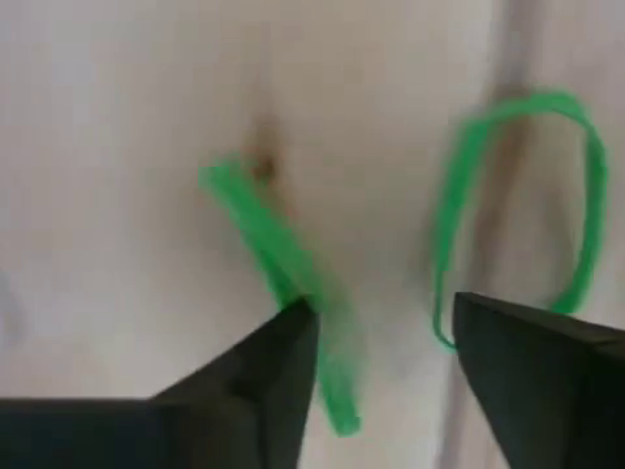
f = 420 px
What distance is point (285,167) from the camera at? (in centimeters) Number only.
9.9
i need the depth for point (156,347)
(in centimeters) Number only.
11.7
Which is further off, point (202,211) or point (568,349)?
point (202,211)
